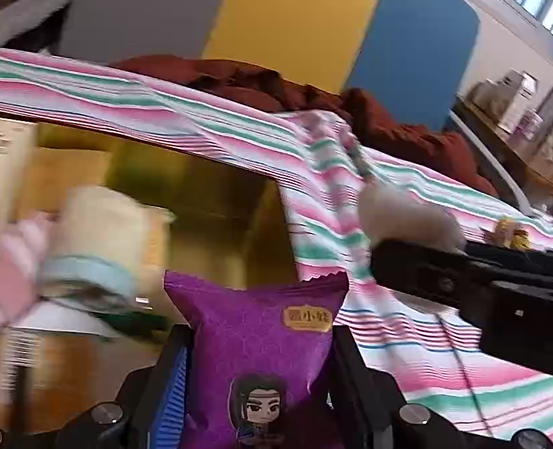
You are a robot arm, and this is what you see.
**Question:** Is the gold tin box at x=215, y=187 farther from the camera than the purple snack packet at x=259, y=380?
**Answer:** yep

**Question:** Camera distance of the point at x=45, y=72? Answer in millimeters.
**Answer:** Depth: 412 millimeters.

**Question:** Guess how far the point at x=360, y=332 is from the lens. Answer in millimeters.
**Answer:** Somewhere near 301 millimeters.

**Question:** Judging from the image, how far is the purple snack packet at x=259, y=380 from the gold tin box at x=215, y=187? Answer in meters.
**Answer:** Close to 0.236 meters.

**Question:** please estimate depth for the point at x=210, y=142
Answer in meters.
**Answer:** About 0.398 meters from the camera.

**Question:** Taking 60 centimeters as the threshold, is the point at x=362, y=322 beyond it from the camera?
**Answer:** nope

